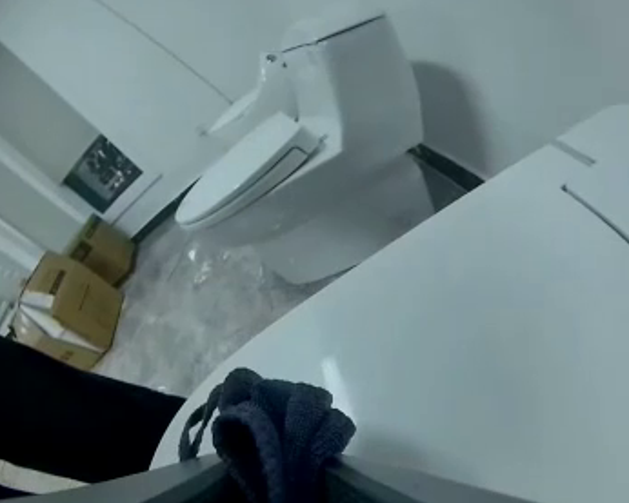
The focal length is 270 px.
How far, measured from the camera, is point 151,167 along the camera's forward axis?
2.266 meters

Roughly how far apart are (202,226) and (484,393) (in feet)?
2.322

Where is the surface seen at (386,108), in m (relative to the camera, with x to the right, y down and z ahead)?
(0.164, -0.328, 0.613)

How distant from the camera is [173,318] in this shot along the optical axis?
54.74 inches

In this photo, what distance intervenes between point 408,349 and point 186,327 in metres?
1.353

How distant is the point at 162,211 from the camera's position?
2.472 metres

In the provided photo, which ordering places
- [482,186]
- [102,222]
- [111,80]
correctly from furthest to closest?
1. [102,222]
2. [111,80]
3. [482,186]

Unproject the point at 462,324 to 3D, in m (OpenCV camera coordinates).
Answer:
(0.102, 0.045, 0.173)

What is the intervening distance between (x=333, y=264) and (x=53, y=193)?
2.822m

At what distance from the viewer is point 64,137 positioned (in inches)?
75.09

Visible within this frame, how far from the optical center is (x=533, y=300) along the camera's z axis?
0.158 metres

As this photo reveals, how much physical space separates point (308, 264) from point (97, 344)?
1.707 meters

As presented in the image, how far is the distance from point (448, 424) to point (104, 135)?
2.929 meters

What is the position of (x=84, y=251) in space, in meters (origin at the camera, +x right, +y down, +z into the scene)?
(-1.960, -0.095, 1.926)

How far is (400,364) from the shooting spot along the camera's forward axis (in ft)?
0.575

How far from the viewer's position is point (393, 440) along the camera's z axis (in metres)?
0.143

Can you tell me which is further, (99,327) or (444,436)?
(99,327)

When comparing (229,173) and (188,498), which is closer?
(188,498)

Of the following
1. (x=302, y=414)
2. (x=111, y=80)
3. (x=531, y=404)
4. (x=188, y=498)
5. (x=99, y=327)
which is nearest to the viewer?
(x=188, y=498)

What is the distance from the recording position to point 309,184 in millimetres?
692

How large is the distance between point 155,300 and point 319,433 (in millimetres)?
1891

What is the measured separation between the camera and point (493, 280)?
181 millimetres
